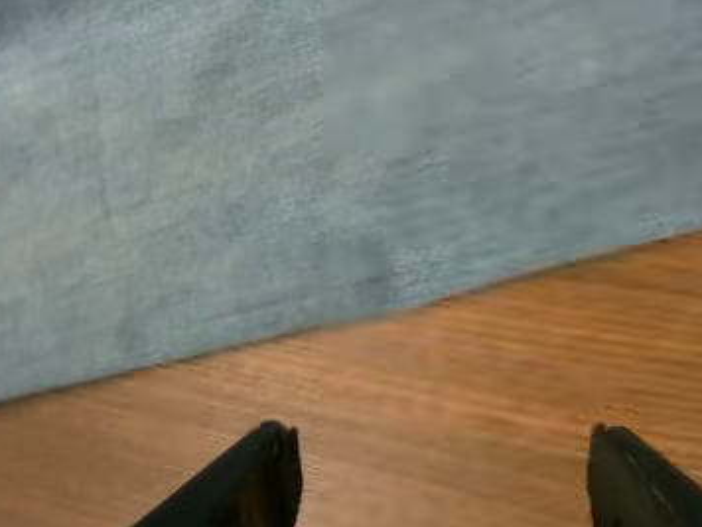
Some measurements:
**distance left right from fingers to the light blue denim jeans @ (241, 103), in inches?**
I'd say 2.8 inches to the left.

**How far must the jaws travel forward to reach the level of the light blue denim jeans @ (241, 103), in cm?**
About 15.0 centimetres, forward only.

